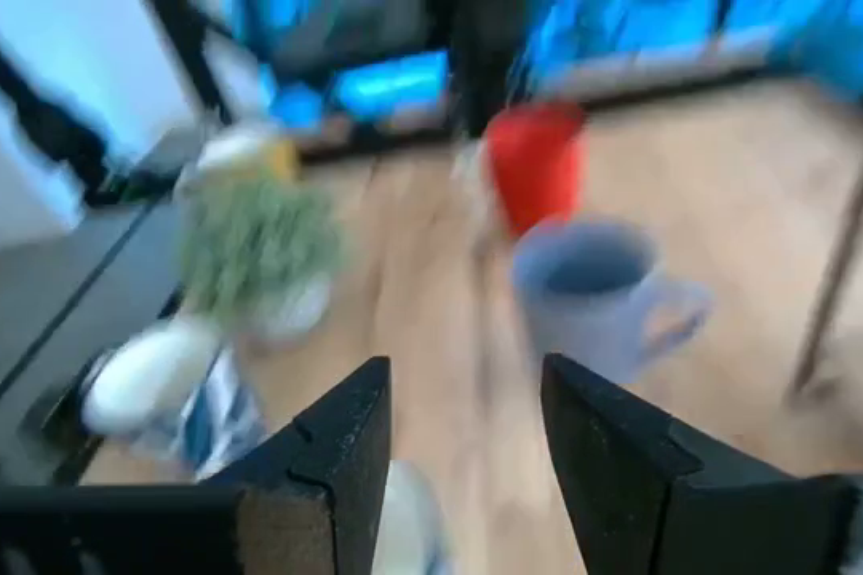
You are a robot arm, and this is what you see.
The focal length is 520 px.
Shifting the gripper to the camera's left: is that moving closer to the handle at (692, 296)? no
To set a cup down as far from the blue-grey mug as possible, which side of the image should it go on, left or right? left
